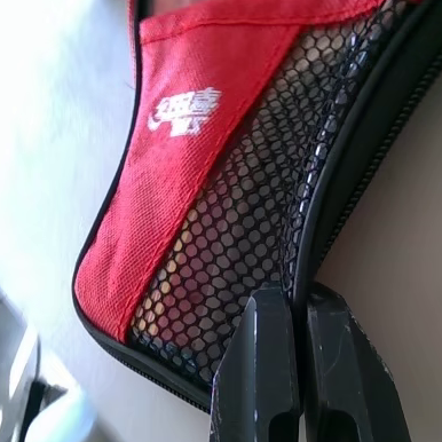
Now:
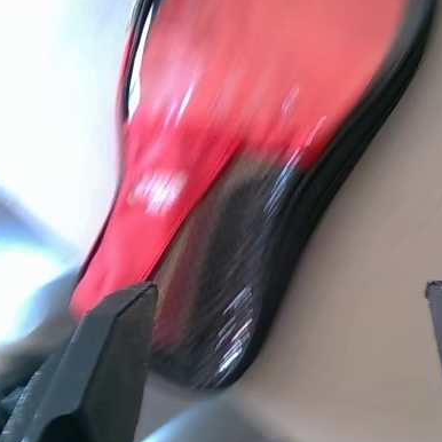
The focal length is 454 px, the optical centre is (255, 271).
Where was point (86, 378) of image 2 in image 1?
on the gripper
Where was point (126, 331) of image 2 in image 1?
on the gripper
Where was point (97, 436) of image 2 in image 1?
on the gripper
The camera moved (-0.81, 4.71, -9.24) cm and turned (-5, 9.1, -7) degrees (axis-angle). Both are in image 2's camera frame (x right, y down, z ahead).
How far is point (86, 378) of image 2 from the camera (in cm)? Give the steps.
Same point in image 1: it moves with the camera, so can't triangulate
Estimated depth: about 7.9 cm
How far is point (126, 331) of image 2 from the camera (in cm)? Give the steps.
Same point in image 1: it moves with the camera, so can't triangulate
Estimated depth: about 9.7 cm
